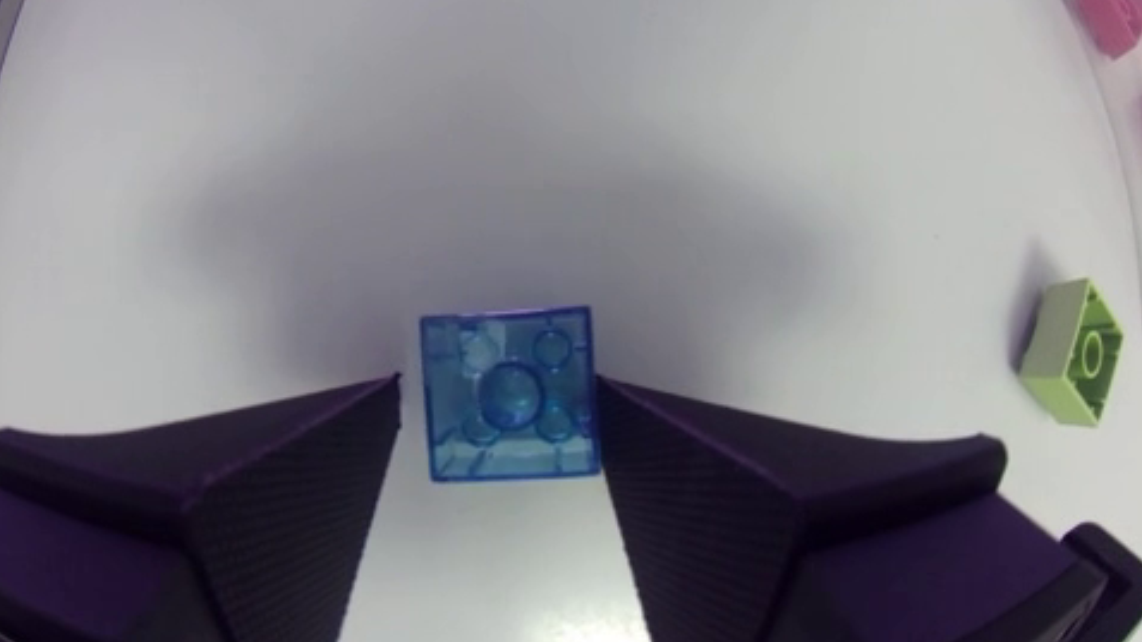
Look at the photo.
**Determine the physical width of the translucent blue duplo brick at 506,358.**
A gripper closing on the translucent blue duplo brick at 506,358 needs an opening of about 33 mm.

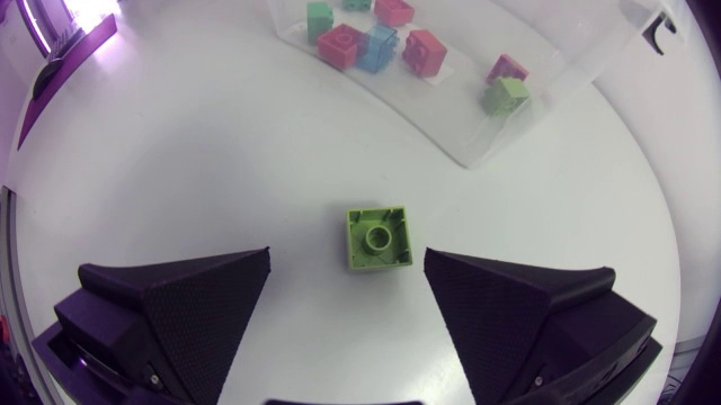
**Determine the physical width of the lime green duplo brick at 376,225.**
A gripper closing on the lime green duplo brick at 376,225 needs an opening of about 32 mm.

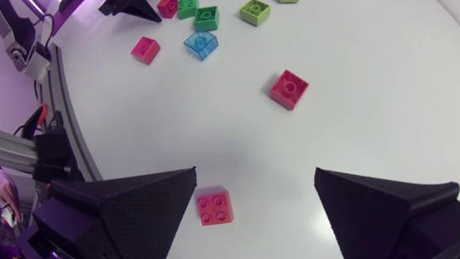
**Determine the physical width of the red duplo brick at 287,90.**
A gripper closing on the red duplo brick at 287,90 needs an opening of about 32 mm.

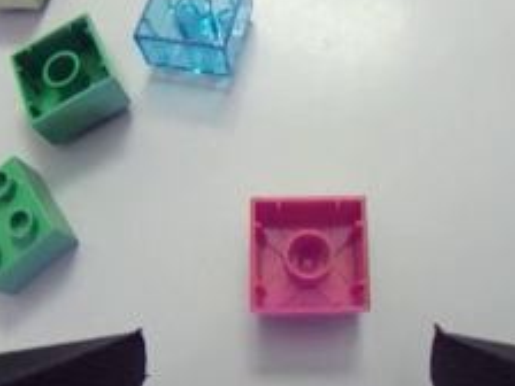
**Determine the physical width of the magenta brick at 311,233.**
A gripper closing on the magenta brick at 311,233 needs an opening of about 32 mm.

